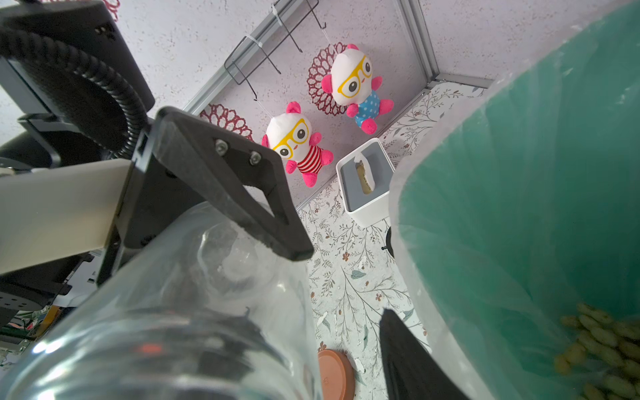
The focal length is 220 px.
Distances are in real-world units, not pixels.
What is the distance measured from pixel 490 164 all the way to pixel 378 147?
375 millimetres

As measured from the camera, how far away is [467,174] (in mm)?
163

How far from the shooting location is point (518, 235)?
8.04 inches

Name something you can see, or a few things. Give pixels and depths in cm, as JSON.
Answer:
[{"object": "white tissue box", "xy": [367, 180], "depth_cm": 49.0}]

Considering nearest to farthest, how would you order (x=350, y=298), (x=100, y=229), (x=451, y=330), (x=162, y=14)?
(x=451, y=330)
(x=100, y=229)
(x=350, y=298)
(x=162, y=14)

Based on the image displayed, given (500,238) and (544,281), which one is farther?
(544,281)

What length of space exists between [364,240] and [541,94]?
0.36 m

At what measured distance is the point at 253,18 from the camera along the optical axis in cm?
50.2

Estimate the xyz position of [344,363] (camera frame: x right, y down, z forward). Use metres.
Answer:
(0.042, 0.246, 0.351)

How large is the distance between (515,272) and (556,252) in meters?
0.04

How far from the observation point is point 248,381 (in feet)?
0.23

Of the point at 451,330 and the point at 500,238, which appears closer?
the point at 451,330

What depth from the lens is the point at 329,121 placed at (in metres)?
0.67

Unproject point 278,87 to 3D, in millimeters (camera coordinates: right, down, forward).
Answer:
(-100, -263, 581)

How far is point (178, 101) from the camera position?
21.17 inches

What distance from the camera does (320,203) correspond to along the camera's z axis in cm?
64.2

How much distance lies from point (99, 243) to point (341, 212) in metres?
0.48

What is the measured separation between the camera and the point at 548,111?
0.15m
